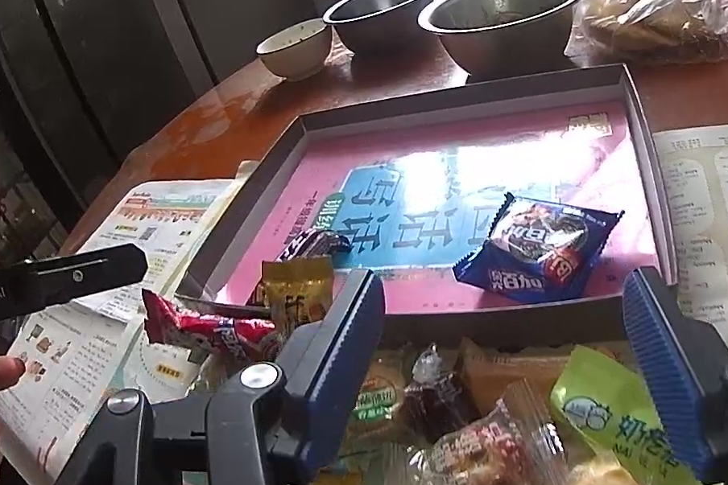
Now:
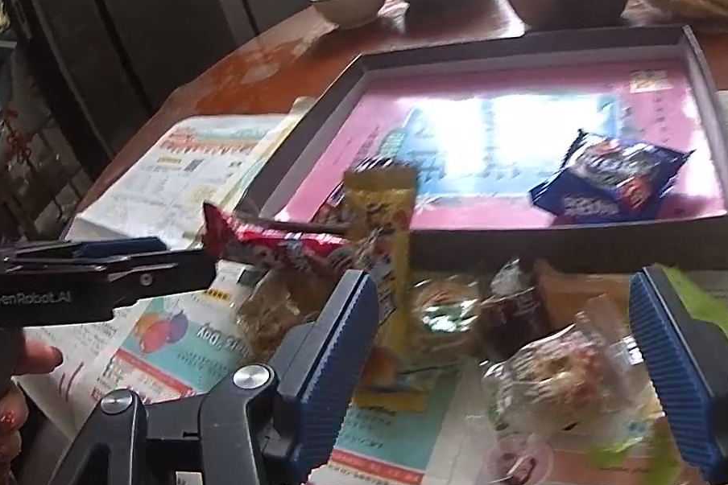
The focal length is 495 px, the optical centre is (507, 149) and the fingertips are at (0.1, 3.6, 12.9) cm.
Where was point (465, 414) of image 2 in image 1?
out of view
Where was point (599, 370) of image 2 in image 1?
[518, 461]
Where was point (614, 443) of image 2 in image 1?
out of view
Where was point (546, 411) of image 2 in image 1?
out of view
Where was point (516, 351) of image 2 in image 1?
[436, 442]
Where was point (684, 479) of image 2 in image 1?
out of view
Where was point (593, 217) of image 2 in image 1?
[518, 293]
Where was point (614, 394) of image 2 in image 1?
out of view
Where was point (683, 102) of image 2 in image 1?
[622, 150]
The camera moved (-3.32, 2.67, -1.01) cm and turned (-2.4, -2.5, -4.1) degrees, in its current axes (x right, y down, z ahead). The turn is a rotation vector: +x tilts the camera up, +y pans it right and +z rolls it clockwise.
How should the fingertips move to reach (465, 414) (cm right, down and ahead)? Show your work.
In image 1: out of view, so can't triangulate
Depth ≈ 19.9 cm
Right of the camera ≈ -1.9 cm
Down from the camera ≈ 11.9 cm
From the fingertips = (right, down, depth) − fingertips = (-1.9, 11.9, 19.9) − (0.1, 3.6, 12.9) = (-2.0, 8.3, 7.0) cm
Between the fingers? no
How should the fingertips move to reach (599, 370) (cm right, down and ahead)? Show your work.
In image 1: (518, 461)
Lens distortion: too large to triangulate
Depth ≈ 17.6 cm
Right of the camera ≈ 3.6 cm
Down from the camera ≈ 8.6 cm
From the fingertips = (right, down, depth) − fingertips = (3.6, 8.6, 17.6) − (0.1, 3.6, 12.9) = (3.5, 5.0, 4.7) cm
Between the fingers? no
